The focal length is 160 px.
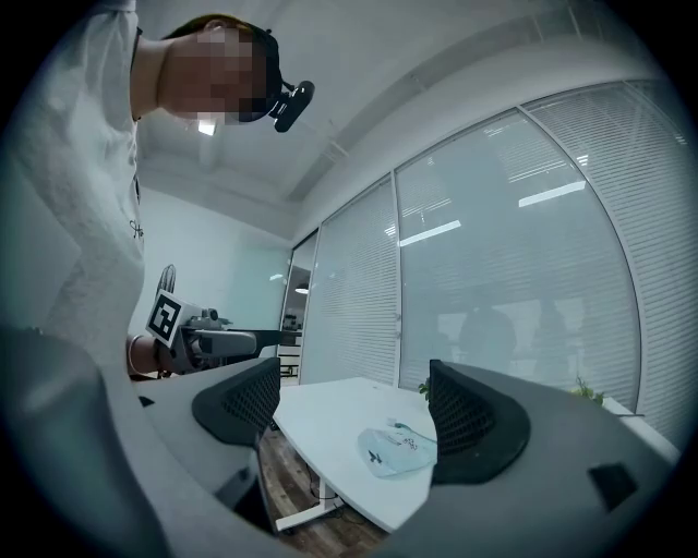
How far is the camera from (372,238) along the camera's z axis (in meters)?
1.214

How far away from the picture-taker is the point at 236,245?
2062 millimetres

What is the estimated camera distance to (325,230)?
1.867 m

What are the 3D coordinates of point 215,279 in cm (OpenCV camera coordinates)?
(-176.0, 0.5, 180.5)

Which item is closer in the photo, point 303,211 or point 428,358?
point 428,358

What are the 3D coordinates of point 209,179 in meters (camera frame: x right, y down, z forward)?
(-2.230, -1.591, 1.907)

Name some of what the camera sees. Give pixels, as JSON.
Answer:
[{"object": "pouch", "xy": [393, 449]}]

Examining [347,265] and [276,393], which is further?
[347,265]

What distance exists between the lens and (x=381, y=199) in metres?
1.260

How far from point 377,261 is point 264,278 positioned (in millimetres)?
1827

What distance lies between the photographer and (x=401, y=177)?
1.133 meters

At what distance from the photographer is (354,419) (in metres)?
0.422

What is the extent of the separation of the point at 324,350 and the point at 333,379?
0.249m

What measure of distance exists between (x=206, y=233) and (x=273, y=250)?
3.292 feet

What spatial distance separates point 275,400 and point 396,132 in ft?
6.778

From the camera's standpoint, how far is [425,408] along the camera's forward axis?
48.7 centimetres

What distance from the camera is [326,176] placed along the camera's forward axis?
2.363 m

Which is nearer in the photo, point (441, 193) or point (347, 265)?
point (441, 193)
